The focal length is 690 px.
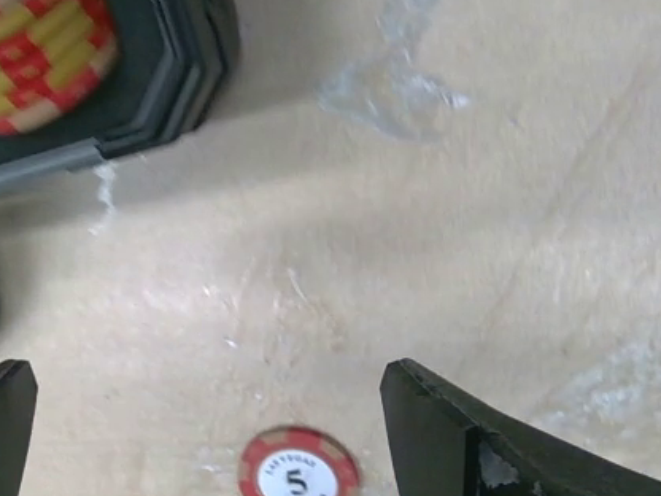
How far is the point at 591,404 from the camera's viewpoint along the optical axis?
0.206 m

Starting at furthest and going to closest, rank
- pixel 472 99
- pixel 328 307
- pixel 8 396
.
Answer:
pixel 328 307, pixel 472 99, pixel 8 396

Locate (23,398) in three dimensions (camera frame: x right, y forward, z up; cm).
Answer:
(-6.3, 13.2, -3.1)

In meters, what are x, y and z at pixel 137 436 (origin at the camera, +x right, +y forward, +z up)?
(-0.066, 0.227, -0.065)

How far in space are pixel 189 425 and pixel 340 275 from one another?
74 mm

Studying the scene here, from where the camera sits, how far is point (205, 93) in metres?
0.146

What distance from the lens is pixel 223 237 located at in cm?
20.1

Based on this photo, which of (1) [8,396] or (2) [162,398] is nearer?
(1) [8,396]

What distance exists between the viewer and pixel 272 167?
0.193 meters

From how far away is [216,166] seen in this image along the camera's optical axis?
0.195m

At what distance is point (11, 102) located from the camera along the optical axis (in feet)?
0.427

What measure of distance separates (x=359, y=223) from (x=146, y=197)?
6.2 centimetres

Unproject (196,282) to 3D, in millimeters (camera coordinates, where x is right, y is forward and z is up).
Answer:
(-41, 206, -10)

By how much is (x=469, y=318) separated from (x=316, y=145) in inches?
2.55

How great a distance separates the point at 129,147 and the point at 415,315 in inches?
3.89

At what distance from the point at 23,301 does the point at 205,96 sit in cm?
11.2

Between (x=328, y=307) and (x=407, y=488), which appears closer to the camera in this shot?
(x=407, y=488)

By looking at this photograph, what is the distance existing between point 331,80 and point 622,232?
0.275 ft

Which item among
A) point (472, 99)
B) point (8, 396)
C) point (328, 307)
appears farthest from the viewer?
point (328, 307)

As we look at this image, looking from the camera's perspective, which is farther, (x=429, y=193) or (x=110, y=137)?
(x=429, y=193)

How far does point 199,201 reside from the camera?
0.198m

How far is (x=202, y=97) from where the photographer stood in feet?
0.480

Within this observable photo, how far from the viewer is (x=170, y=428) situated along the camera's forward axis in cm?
22.4
